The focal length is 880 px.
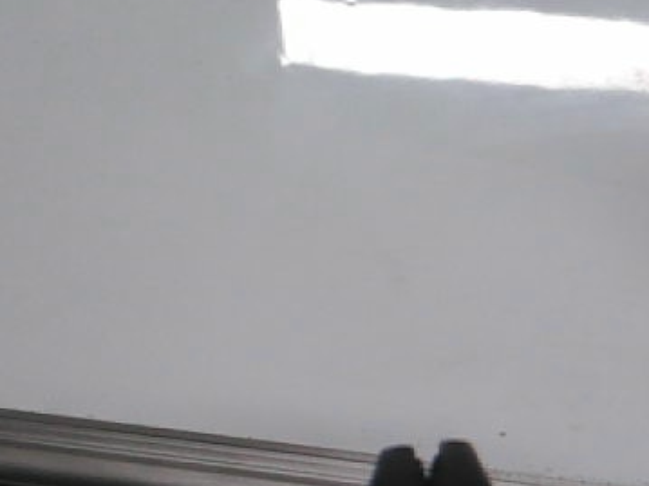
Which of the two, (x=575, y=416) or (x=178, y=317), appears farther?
(x=178, y=317)

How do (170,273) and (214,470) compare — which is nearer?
(214,470)

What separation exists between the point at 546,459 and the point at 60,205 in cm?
17.7

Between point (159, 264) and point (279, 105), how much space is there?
6.7 centimetres

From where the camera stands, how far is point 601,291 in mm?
278

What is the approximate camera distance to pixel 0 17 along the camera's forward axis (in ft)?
1.07

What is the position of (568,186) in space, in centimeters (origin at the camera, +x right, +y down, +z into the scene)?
(8.2, -1.9, 29.0)

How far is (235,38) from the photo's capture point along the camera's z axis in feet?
1.04

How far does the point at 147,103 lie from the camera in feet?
1.02

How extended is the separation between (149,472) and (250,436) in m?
0.03

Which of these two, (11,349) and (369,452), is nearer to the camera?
(369,452)

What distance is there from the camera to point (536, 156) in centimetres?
29.4

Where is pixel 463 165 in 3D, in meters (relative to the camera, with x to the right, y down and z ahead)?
(0.047, -0.026, 0.295)

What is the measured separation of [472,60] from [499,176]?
1.72 inches

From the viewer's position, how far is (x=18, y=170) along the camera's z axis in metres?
0.31

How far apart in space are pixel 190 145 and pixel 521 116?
0.368 feet

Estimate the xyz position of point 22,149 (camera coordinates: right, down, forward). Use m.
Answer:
(-0.099, -0.031, 0.310)

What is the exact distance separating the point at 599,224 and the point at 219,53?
0.468 feet

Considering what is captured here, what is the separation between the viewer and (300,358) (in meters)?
0.28

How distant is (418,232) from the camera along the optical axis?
11.42 inches

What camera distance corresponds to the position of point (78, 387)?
11.24 inches
